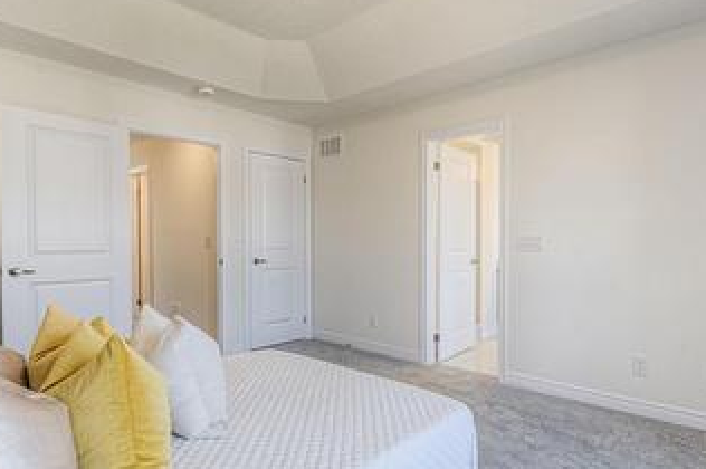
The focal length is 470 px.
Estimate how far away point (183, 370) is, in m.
1.516
